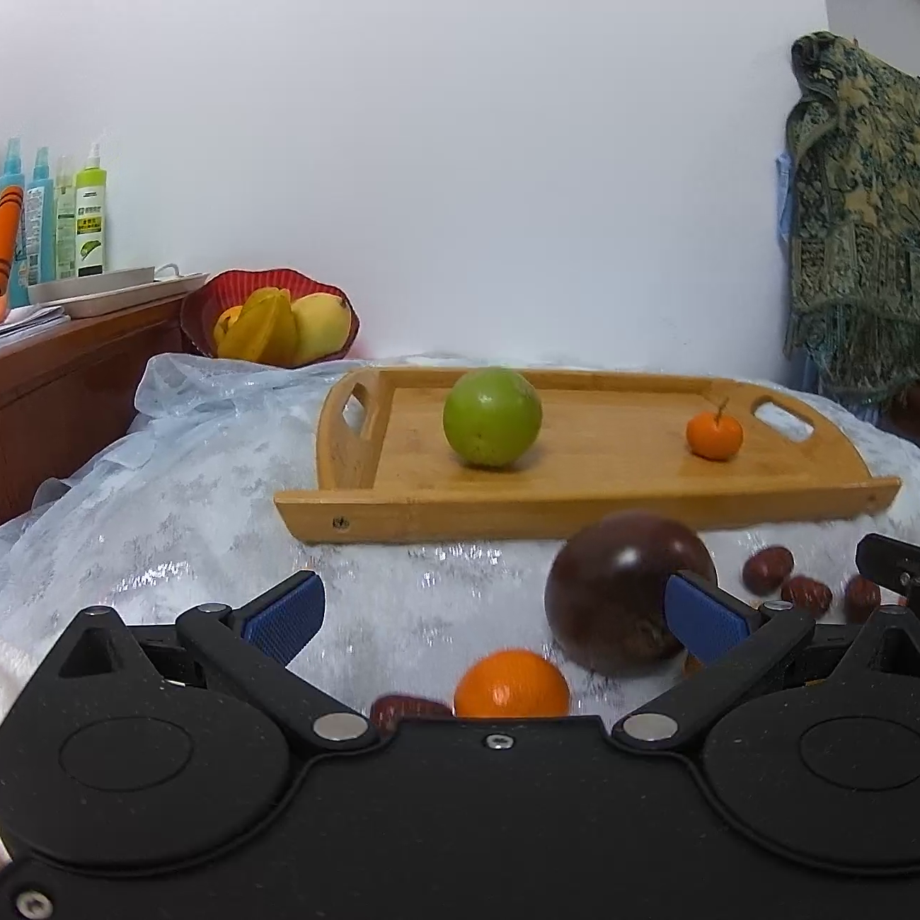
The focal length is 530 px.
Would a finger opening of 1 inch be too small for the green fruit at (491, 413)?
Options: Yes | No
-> Yes
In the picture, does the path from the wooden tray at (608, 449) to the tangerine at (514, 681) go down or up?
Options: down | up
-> down
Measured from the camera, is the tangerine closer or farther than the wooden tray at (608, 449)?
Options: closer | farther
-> closer
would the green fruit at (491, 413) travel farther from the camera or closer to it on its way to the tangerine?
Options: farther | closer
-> closer
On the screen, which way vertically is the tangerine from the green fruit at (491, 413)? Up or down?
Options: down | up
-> down
